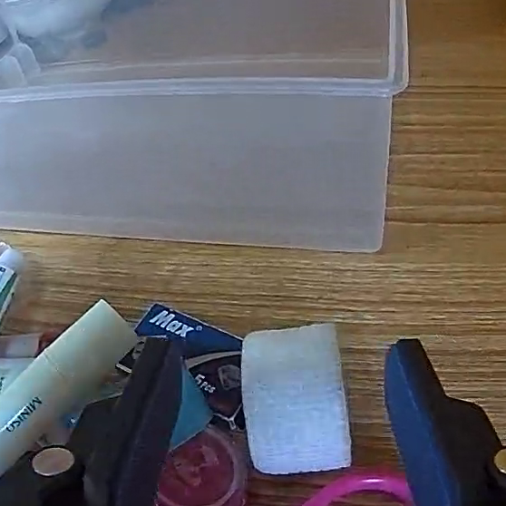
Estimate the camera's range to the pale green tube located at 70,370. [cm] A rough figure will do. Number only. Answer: 13
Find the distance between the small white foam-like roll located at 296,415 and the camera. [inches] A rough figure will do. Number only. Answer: 5
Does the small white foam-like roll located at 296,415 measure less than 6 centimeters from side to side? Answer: Yes.
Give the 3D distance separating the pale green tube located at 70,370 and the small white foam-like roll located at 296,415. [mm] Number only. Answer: 58
